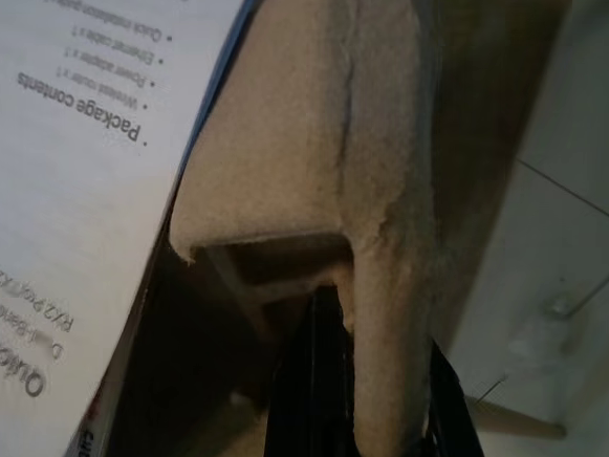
(1) Camera distance of the spot at [200, 229]? A rough figure will do.
Solution: 8 centimetres
(2) What's the camera's distance to the spot at [80, 16]? A rough figure will do.
Solution: 9 centimetres
(3) Distance from camera: which is greater, the spot at [245, 164] or the spot at [18, 0]?
Solution: the spot at [18, 0]
(4) Can you tell how far the spot at [256, 48] is from the camera? A rough figure will do.
Solution: 8 centimetres
(5) Based on this photo, what's the distance between the spot at [18, 0] and the spot at [80, 16]? A rough figure will do.
Solution: 2 centimetres
